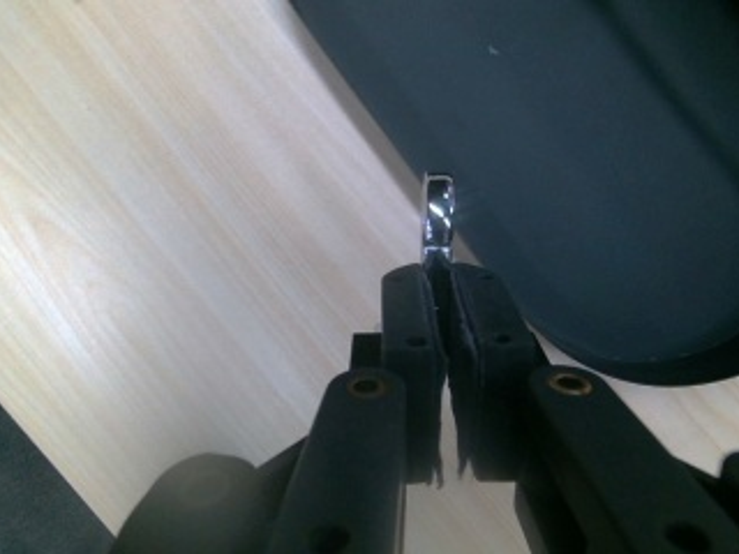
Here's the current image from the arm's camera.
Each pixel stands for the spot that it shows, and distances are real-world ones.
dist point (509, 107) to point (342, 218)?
8.6 centimetres.
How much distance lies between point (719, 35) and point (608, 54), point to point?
4.5 centimetres.
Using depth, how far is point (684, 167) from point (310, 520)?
22.2 centimetres.
